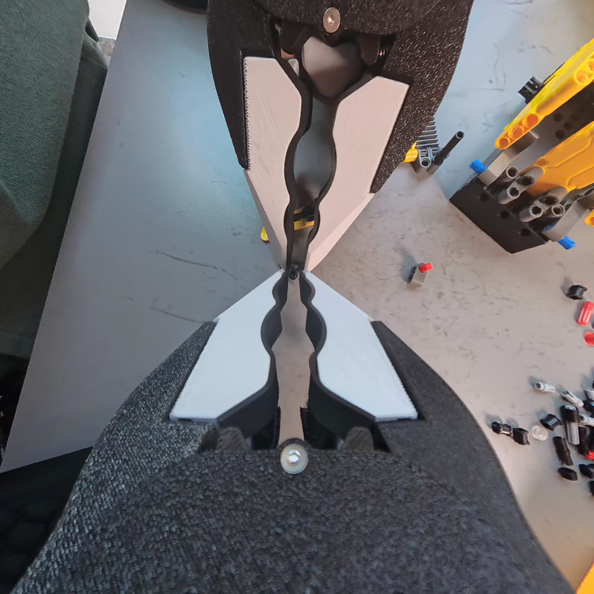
What is the depth separation between the yellow-and-black brick assembly at (530, 180) and the grey table at (161, 225), the farther of the two?
The grey table at (161, 225) is 3 cm farther back.
What is the depth separation between the spot at pixel (263, 578) and the spot at pixel (231, 353), the farther of the two?
The spot at pixel (231, 353) is 4 cm farther back.
What is the depth separation between the spot at pixel (450, 405) and the spot at pixel (90, 151), the farther of the two?
The spot at pixel (90, 151) is 11 cm farther back.
Can you tell how far the spot at pixel (270, 376) is from the camera?
Its depth is about 7 cm.
